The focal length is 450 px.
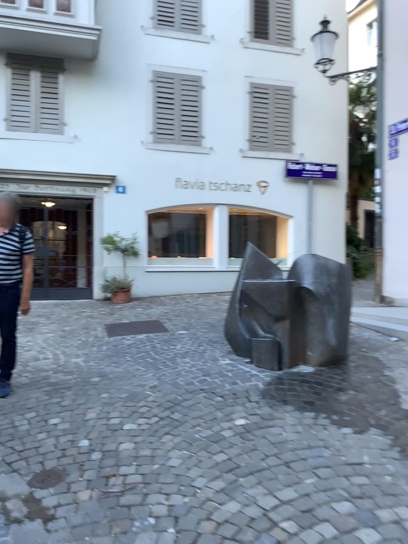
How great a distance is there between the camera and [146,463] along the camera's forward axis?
8.77ft

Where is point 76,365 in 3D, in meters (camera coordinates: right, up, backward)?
(-1.31, -1.03, -4.64)

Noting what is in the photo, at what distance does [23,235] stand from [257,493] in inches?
113

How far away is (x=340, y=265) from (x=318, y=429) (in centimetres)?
184

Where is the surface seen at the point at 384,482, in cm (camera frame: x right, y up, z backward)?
(95, -114, -237)

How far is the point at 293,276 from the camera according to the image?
4293 mm

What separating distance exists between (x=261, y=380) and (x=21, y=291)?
7.40 feet

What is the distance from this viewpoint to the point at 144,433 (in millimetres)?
3062

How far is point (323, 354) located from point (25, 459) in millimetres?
2671

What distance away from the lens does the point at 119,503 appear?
2301 millimetres

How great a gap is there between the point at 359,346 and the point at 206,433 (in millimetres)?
2395

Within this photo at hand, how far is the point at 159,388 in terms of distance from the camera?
153 inches

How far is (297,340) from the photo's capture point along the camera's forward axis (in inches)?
167

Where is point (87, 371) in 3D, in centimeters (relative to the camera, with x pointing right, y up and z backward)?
(-114, -104, -444)

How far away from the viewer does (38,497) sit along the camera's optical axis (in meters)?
2.40

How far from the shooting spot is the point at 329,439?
2.85m

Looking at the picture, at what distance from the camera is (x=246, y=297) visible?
4.46 metres

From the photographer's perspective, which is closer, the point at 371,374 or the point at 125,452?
the point at 125,452

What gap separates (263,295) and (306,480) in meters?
2.05
